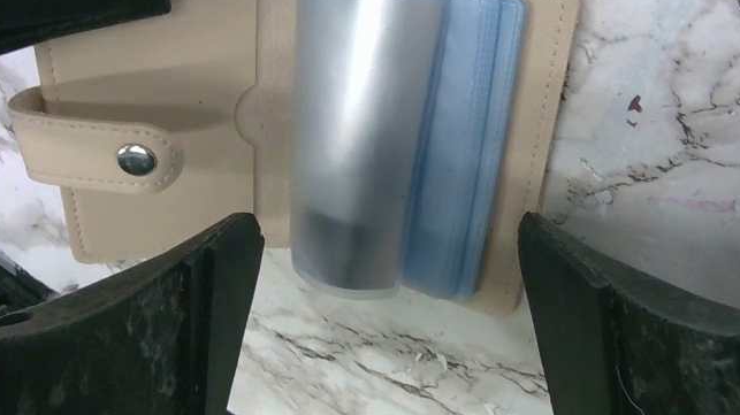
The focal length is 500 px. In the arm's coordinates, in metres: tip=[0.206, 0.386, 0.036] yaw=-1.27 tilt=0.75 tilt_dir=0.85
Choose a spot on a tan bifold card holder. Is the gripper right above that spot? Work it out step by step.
Tan bifold card holder: at (169, 84)
Spot straight below the gripper: (386, 225)
Offset right in the picture ~ -0.059 m
Offset up in the picture ~ 0.041 m
Picture right, in the arm's axes = (cos(yaw), sin(yaw)) = (cos(-1.27), sin(-1.27)) = (0.296, -0.955)
Picture up, in the arm's axes = (-sin(yaw), cos(yaw)) = (0.955, 0.296)
Move = offset right * picture right + offset up * picture up = -0.059 * (0.296, -0.955) + 0.041 * (0.955, 0.296) = (0.022, 0.068) m
New position = tip + move = (0.206, 0.386) + (0.022, 0.068) = (0.228, 0.454) m
Distance to move = sqrt(0.022**2 + 0.068**2) = 0.071 m
Lined up (within 0.02 m)? 0.071 >= 0.02, so no
